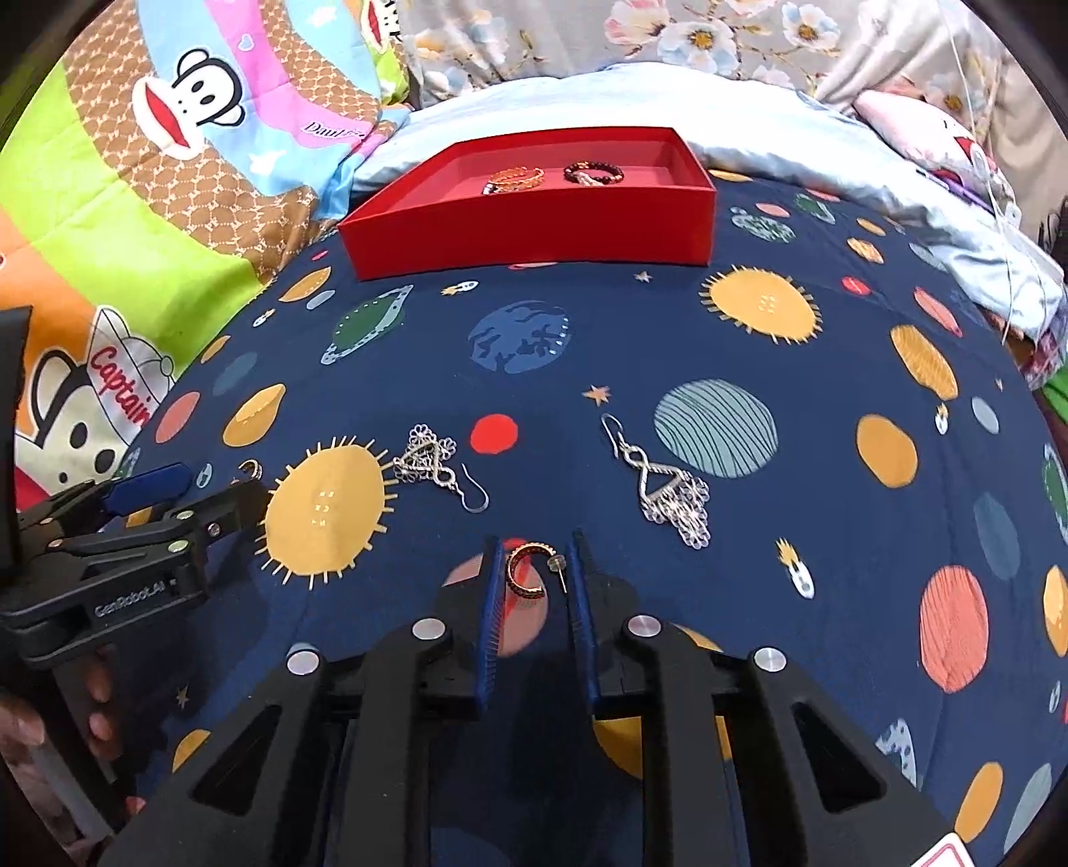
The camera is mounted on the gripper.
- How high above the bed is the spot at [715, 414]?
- 0 millimeters
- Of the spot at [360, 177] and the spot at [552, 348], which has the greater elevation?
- The spot at [360, 177]
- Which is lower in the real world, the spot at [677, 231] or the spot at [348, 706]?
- The spot at [677, 231]
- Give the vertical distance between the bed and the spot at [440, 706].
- 44 millimeters
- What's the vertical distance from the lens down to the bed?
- 123 millimeters
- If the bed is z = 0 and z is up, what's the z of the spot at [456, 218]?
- 37 millimeters
